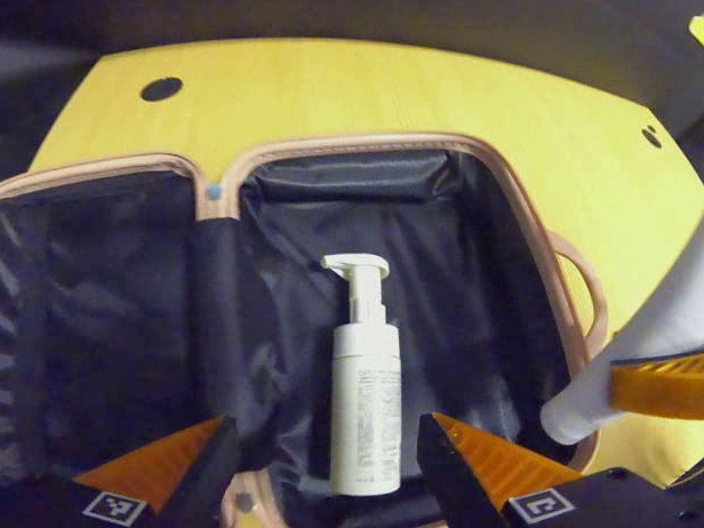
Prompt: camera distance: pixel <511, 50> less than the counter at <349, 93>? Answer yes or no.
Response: no

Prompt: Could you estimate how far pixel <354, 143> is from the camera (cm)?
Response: 27.6 cm

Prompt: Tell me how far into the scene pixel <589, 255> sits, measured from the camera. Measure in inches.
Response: 13.4 in

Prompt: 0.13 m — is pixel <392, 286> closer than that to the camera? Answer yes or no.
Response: no

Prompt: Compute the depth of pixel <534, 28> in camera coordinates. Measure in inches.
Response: 16.5 in

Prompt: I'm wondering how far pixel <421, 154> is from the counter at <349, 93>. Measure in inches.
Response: 6.8 in

